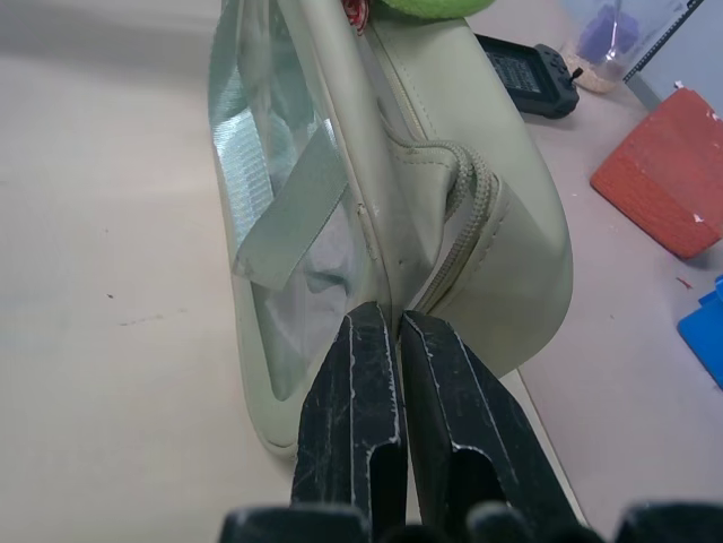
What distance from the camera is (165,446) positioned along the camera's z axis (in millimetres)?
194

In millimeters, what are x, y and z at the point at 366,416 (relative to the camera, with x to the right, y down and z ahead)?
(1, 20, 62)

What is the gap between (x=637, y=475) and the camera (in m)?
0.27

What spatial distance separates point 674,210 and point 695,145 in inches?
5.52

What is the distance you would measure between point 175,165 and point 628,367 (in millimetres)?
337

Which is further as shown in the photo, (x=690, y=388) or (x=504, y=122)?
(x=690, y=388)

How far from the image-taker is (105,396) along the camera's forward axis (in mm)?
197

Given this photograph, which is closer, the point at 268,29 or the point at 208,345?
the point at 268,29

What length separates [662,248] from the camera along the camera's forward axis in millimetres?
415

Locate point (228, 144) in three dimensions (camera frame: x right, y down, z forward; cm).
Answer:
(-6.4, -6.4, 22.1)

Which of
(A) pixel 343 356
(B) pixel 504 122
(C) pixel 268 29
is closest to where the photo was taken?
(A) pixel 343 356

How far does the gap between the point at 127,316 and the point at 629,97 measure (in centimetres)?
66.1

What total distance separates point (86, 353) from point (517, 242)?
0.20m

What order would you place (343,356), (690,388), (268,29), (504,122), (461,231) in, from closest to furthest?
(343,356) < (461,231) < (504,122) < (268,29) < (690,388)

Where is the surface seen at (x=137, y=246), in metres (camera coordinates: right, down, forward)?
(-0.121, -0.015, 0.242)

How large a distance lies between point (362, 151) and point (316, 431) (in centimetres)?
5.8

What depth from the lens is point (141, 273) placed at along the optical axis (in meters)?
0.23

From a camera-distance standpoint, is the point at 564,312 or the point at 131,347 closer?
the point at 564,312

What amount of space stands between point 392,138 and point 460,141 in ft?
0.11

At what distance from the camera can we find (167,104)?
12.03 inches

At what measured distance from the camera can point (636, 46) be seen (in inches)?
20.74

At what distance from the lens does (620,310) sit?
1.139ft

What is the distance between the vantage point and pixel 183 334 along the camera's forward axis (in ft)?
0.73
